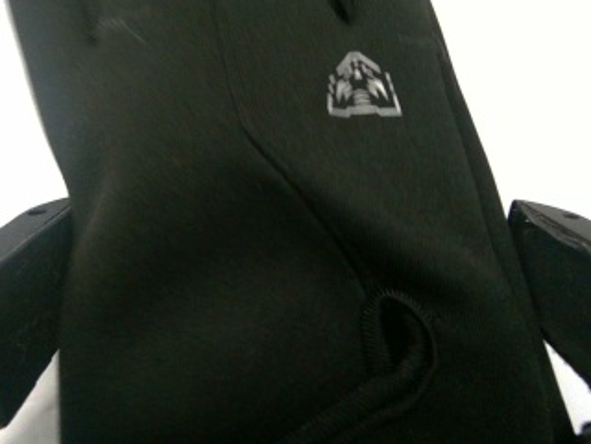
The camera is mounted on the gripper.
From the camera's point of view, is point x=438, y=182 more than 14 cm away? No.
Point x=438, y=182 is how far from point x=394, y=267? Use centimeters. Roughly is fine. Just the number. 2
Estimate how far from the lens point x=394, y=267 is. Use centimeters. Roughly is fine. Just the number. 8
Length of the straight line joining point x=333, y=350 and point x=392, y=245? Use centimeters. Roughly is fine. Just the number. 2
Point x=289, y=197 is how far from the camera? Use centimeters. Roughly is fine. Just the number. 8
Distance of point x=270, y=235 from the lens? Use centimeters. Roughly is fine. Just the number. 8
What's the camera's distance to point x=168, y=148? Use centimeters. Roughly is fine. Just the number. 8
